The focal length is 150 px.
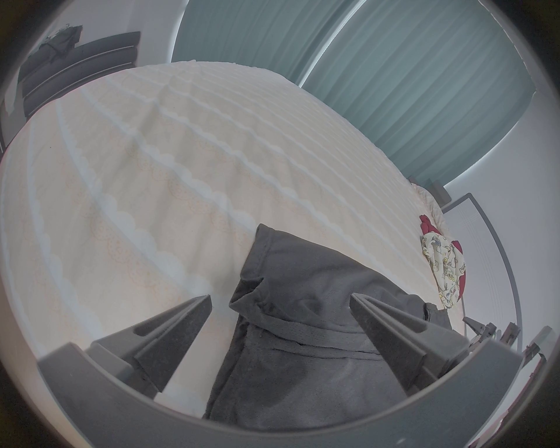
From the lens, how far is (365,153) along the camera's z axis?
0.582 metres

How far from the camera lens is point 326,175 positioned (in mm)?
281

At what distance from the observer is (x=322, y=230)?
0.655ft

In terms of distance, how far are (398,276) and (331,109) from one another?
41.12 inches

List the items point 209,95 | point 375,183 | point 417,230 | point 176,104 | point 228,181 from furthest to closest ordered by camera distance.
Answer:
1. point 417,230
2. point 375,183
3. point 209,95
4. point 176,104
5. point 228,181

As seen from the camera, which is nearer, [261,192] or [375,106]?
[261,192]

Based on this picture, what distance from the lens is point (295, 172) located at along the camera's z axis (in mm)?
237

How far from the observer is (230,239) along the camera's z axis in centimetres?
13.5

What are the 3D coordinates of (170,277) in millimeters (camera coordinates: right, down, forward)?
(-82, 40, 96)

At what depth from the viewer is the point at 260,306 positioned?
102 millimetres

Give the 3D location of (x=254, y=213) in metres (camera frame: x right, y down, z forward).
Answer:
(-0.027, -0.012, 0.162)

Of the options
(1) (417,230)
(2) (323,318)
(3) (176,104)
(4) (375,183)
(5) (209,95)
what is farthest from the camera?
(1) (417,230)

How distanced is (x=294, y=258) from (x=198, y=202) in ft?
0.350

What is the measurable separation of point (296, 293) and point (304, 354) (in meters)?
0.051

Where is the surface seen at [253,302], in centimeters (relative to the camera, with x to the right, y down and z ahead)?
(-1.9, 5.6, 10.0)

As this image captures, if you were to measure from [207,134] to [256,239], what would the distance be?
177 mm

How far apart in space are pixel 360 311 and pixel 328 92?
5.034 feet

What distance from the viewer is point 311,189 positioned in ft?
0.768

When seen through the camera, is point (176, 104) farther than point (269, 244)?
Yes

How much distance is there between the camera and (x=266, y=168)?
208 mm

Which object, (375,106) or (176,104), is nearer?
(176,104)

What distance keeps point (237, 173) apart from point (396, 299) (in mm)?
302

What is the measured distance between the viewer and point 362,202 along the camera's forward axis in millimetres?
304
